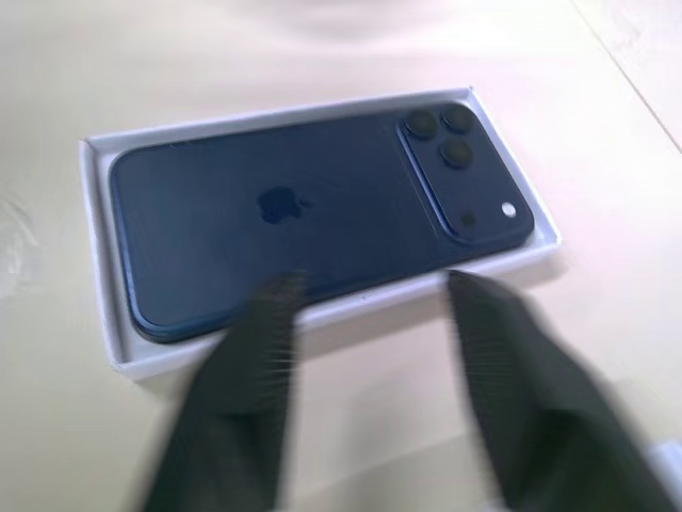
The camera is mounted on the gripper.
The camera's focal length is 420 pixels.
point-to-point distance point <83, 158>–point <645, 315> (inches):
9.6
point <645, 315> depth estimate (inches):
7.1
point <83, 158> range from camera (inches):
6.6
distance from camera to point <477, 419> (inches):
3.1
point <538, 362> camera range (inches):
2.5
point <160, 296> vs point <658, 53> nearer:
point <160, 296>
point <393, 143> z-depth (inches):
7.3
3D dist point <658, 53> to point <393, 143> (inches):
8.8
